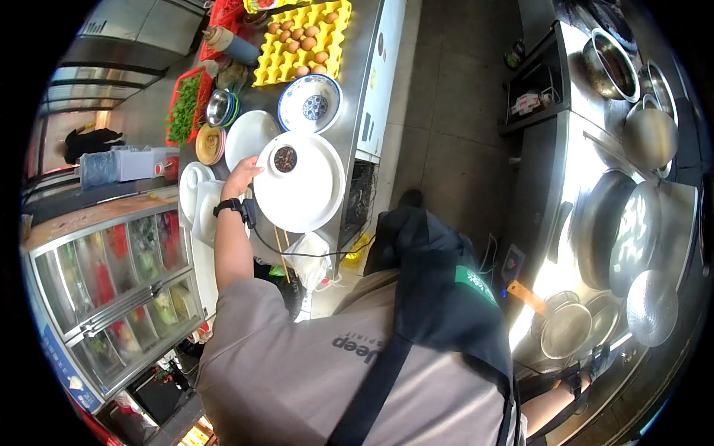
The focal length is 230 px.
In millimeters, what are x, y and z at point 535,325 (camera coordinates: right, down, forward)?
(659, 408, 665)

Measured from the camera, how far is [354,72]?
543mm

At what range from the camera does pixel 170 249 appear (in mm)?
1217

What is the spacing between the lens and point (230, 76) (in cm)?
57.1

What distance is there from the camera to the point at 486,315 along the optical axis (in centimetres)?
27.3

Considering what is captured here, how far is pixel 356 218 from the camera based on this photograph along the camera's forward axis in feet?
4.109

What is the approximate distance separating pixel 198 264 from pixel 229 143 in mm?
1337

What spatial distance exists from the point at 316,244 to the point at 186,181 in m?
0.632

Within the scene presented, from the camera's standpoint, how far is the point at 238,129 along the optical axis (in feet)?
2.001

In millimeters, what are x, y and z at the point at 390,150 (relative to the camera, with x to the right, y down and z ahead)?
(125, -442, 1356)

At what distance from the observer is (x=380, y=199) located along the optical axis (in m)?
1.412

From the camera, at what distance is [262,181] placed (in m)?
0.538

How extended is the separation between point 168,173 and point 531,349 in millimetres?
2831

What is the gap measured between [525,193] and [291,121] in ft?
3.036

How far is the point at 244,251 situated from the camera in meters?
0.382

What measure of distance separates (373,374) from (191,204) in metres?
0.902

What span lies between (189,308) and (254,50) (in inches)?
78.12

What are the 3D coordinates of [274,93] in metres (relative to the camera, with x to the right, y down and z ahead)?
(-0.307, -0.417, 0.605)
